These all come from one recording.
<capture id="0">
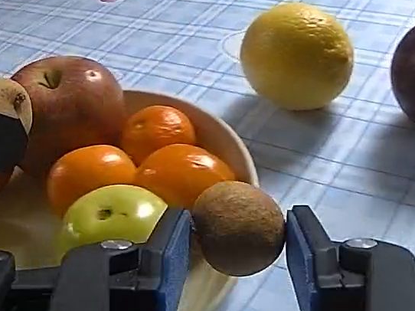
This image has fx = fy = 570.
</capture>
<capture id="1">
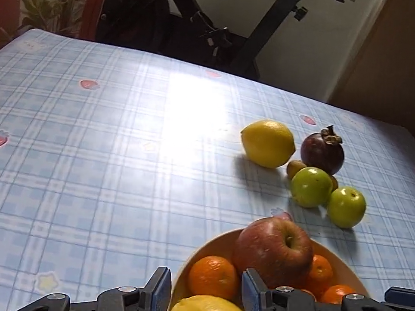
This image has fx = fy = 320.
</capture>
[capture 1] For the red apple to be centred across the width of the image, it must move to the left.
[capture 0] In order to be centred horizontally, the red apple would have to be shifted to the right.
